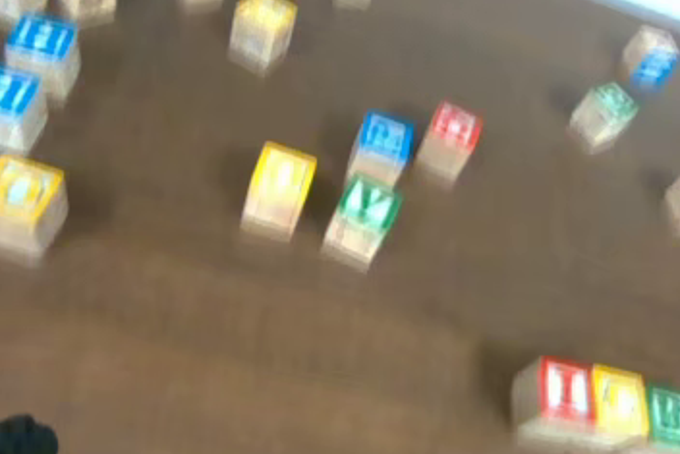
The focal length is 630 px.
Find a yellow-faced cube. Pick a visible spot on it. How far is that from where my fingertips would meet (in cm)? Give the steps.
Where the fingertips would meet: pixel (357, 447), depth ≈ 9.5 cm
Yellow-faced cube: pixel (283, 172), depth ≈ 33.9 cm
Forward = object depth − fingertip depth = 33.9 − 9.5 = 24.4 cm
Right of the fingertips ≈ -4.3 cm
Down from the fingertips ≈ -6.2 cm
Distance = √(forward² + right² + down²) = √(24.4² + (-4.3)² + (-6.2)²) = 25.5 cm
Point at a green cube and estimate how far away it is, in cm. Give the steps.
Position in the image: (669, 404)
Opposite edges: (674, 391), (677, 449)
Size in the image = √((677 − 674)² + (449 − 391)²) = 58 px
True size ≈ 3.0 cm
Distance = focal length × true size / size in the image = 630 × 3.0 / 58 = 32.6 cm
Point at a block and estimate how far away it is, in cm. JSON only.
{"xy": [18, 203], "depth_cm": 28.2}
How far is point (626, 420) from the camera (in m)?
0.31
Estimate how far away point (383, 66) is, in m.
0.46
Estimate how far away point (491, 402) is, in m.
0.33
